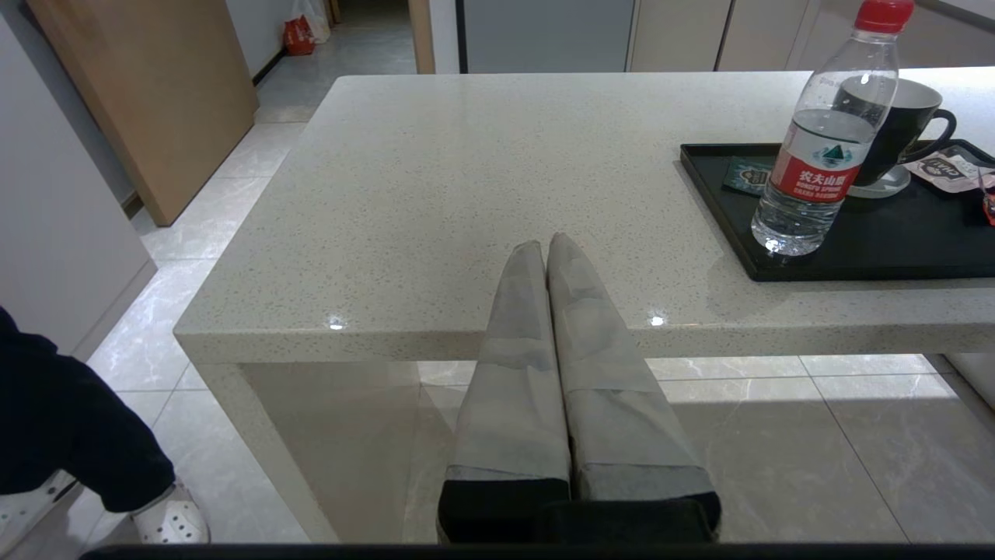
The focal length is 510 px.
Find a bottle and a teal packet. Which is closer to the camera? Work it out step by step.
Bottle: at (848, 94), depth: about 39.5 cm
Teal packet: at (748, 173), depth: about 61.1 cm
Comparison: 39.5 < 61.1
Closer: bottle
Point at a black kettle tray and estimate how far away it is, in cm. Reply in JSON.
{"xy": [910, 236], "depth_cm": 52.3}
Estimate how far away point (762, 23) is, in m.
2.07
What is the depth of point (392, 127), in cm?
74.2
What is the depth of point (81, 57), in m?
1.77
